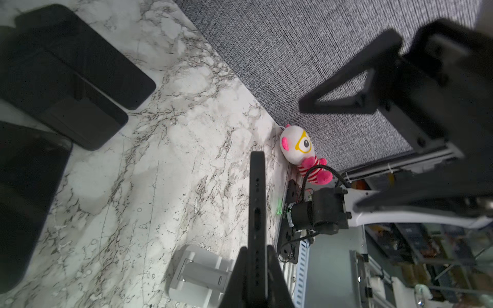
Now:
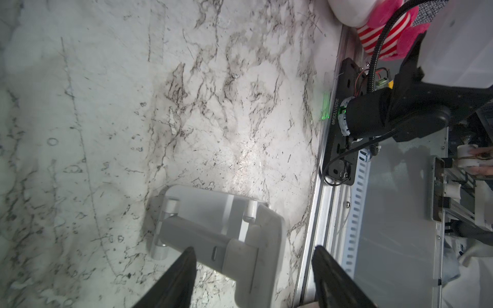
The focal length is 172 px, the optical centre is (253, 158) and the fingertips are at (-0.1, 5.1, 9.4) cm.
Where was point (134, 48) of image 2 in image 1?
[186, 167]
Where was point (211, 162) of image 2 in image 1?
[211, 233]
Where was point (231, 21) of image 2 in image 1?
[233, 156]
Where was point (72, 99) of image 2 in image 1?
[154, 189]
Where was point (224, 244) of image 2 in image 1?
[225, 275]
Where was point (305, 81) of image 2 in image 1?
[268, 190]
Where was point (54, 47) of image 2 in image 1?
[154, 164]
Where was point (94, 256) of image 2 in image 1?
[136, 286]
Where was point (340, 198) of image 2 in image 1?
[288, 274]
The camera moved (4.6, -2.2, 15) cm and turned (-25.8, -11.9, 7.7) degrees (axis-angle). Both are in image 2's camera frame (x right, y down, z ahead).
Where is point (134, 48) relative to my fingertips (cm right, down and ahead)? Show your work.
In image 1: (186, 167)
Lens distortion: small
Corrected for the turn = (186, 167) rotated by (25.8, 11.9, -7.7) degrees = (218, 95)
Shift in x = 218 − 134 = 84 px
Pixels from centre = 218 − 253 = -35 px
Depth = (focal length × move right − pixels from centre × move ahead) / shift = (172 × 4.6 − (-35) × 15) / 84 = (791.2 − (-525)) / 84 = 1316.2 / 84 = 15.7 cm
Right of the camera ≈ -10.9 cm
Down from the camera ≈ -9.3 cm
Offset = (right, down, depth) − fingertips = (-10.9, -9.3, 15.7) − (-0.1, 5.1, 9.4) = (-10.8, -14.4, 6.3) cm
Is that point where the fingertips would close? no
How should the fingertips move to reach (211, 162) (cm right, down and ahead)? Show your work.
In image 1: (211, 233)
Lens distortion: small
Corrected for the turn = (211, 233) rotated by (25.8, 11.9, -7.7) degrees = (254, 153)
Shift in x = 254 − 211 = 43 px
Pixels from centre = 254 − 253 = 1 px
Depth = (focal length × move right − pixels from centre × move ahead) / shift = (172 × 4.6 − 1 × 15) / 43 = (791.2 − 15) / 43 = 776.2 / 43 = 18.1 cm
Right of the camera = (x − centre x) × depth / focal length = (211 − 253) × 18.1 / 172 = -4.4 cm
Down from the camera = (y − centre y) × depth / focal length = (162 − 158) × 18.1 / 172 = 0.4 cm
Offset = (right, down, depth) − fingertips = (-4.4, 0.4, 18.1) − (-0.1, 5.1, 9.4) = (-4.3, -4.7, 8.7) cm
Is that point where the fingertips would close? no
